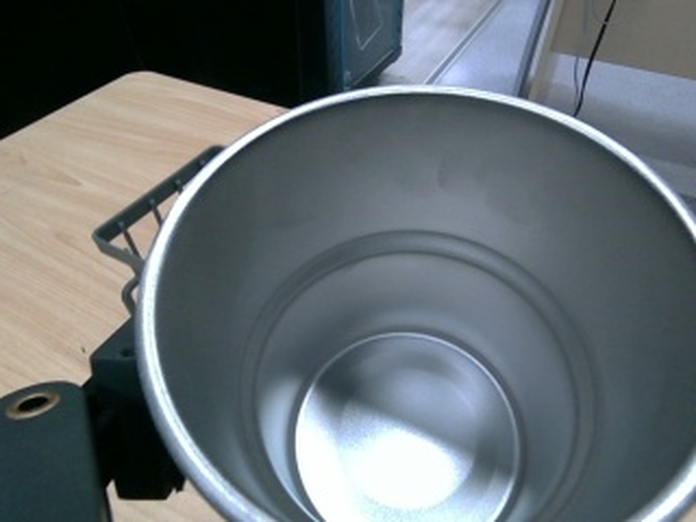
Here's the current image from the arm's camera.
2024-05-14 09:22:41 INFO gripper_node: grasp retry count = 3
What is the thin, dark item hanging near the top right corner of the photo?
A black cable
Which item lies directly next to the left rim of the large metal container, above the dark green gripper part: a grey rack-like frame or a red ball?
A grey rack-like frame
Depth estimate for point (205,116), please. Answer in millimetres. Just the number.
505
In three-dimensional space, how far apart are the cup at (440,312) and the wooden table at (9,185), in millimetres? Just the number.
460
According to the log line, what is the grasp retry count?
3
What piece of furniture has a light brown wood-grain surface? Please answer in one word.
Table
For point (227,51) and point (349,179), how much farther from the camera is the first, in millimetres? Just the number.
1219
